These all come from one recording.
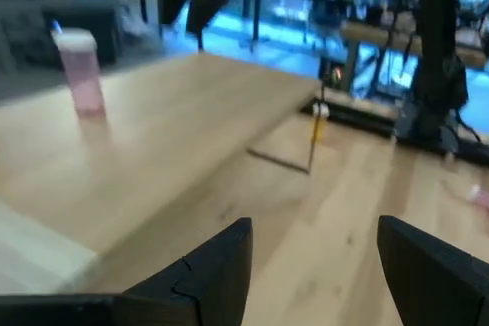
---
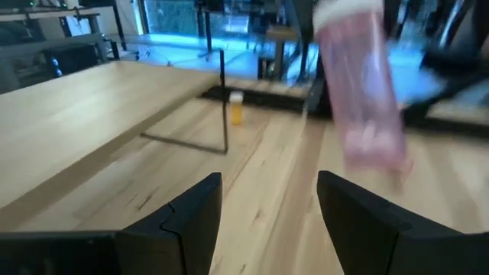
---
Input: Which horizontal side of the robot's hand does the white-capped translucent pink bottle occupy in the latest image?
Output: Right
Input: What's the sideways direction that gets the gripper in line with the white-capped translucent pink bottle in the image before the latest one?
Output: Left
